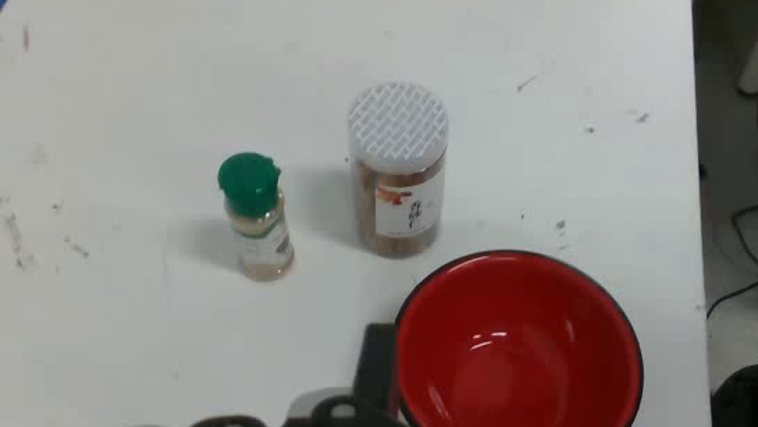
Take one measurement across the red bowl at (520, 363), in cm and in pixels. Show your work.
Real size ≈ 15.2 cm
Edges: (402, 306), (636, 410)
Size in pixels = √((636 − 402)² + (410 − 306)²) = 256 px
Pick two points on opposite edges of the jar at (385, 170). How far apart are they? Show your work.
Real size ≈ 5.8 cm
Edges: (352, 170), (442, 170)
Size in pixels = 442 − 352 = 90 px
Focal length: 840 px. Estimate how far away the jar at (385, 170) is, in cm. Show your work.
Distance = focal length × real size / size in pixels = 840 × 5.8 / 90 = 54.1 cm
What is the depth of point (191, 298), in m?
0.578
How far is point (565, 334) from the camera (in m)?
0.559
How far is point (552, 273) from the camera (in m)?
0.544
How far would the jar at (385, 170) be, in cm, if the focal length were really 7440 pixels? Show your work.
Distance = focal length × real size / size in pixels = 7440 × 5.8 / 90 = 479.5 cm
